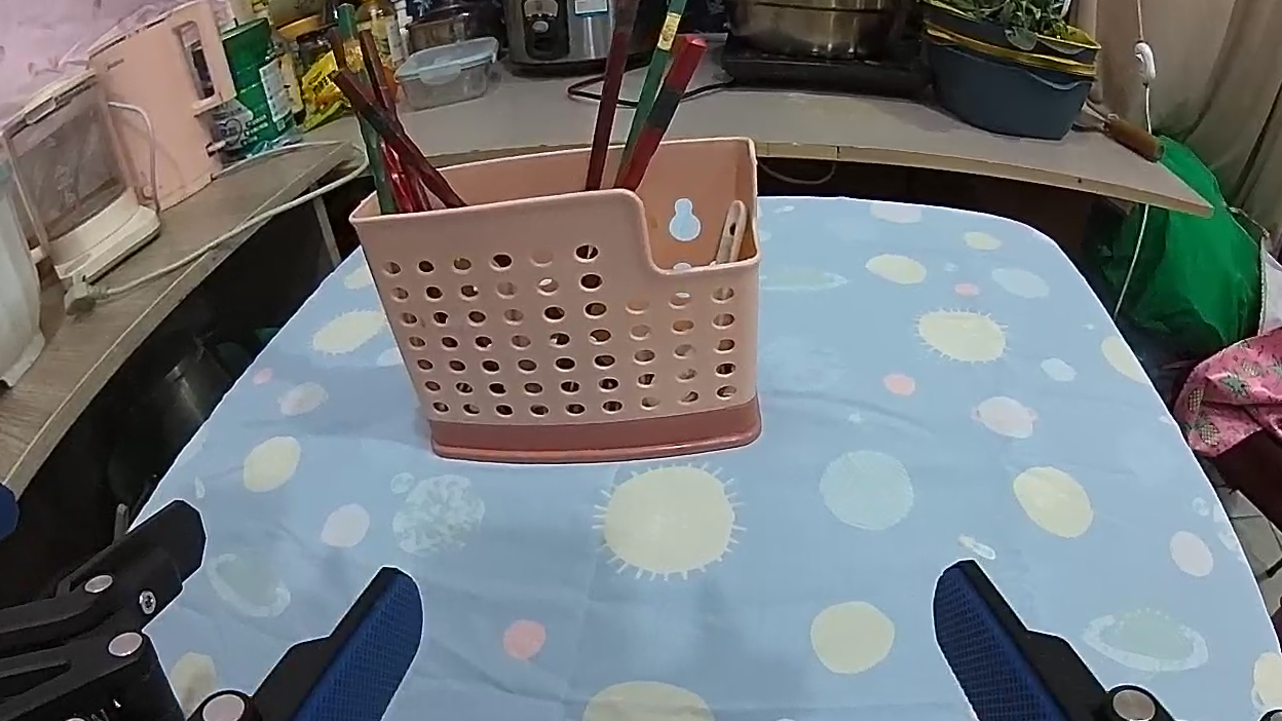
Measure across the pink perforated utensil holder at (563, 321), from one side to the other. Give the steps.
Actual size ≈ 16.0 cm
Opposite edges: (550, 152), (578, 461)
Apparent size = sqrt((578 - 550)^2 + (461 - 152)^2) = 310 px
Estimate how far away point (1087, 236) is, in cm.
75.0
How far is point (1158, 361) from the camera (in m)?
0.789
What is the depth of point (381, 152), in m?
0.277
